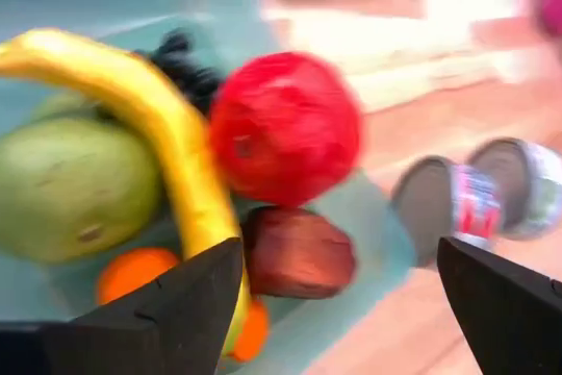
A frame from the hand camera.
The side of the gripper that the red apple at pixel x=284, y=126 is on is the left.
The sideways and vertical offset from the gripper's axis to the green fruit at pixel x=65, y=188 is 124 millimeters left and 4 millimeters up.
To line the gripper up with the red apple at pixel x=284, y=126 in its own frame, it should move 23 millimeters left and 30 millimeters up.
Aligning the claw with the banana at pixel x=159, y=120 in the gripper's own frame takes 89 millimeters left and 30 millimeters up.
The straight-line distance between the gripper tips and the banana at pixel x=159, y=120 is 122 millimeters.
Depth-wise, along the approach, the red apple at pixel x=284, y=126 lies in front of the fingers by 58 millimeters.
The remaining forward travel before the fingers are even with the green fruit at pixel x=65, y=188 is 47 millimeters.
